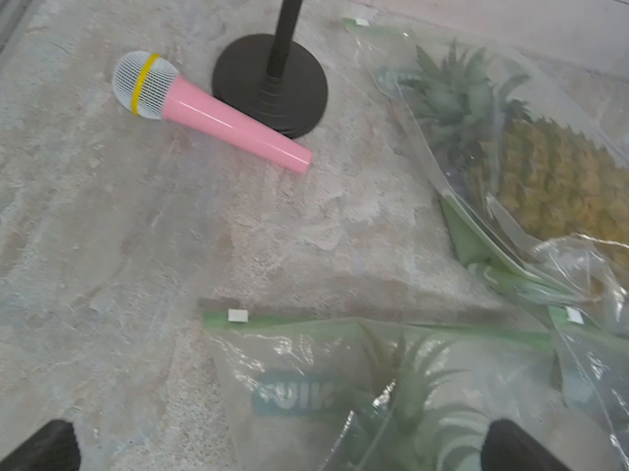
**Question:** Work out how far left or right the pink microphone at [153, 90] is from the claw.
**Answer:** Looks like 103 millimeters left.

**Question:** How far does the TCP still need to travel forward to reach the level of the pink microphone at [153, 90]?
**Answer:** About 277 millimeters along the axis.

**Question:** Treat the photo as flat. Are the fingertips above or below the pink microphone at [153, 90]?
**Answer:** In the photo, the fingertips are below the pink microphone at [153, 90].

